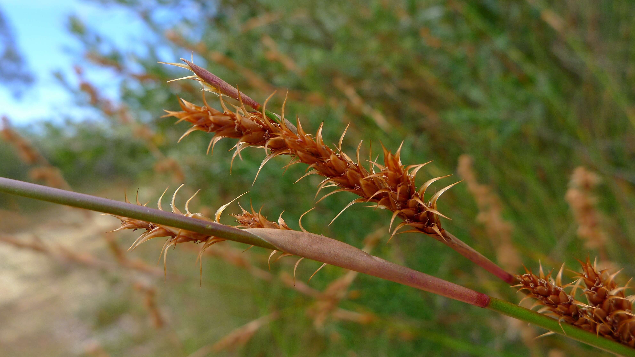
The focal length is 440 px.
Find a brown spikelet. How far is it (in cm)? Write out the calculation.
Location: (324, 160)
Opposite edges: (169, 63), (514, 277)
Apparent span = √((514 − 169)² + (277 − 63)²) = 406 px
Physical span ≈ 5.3 cm
Depth = focal length × physical span / apparent span = 440 × 5.3 / 406 = 5.7 cm
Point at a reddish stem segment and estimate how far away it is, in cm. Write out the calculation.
Location: (365, 262)
Opposite edges: (245, 230), (489, 302)
Apparent span = √((489 − 245)² + (302 − 230)²) = 254 px
Physical span ≈ 3.1 cm
Depth = focal length × physical span / apparent span = 440 × 3.1 / 254 = 5.4 cm
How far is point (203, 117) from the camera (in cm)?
5.3
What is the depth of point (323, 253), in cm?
5.3
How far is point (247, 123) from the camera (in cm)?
5.4
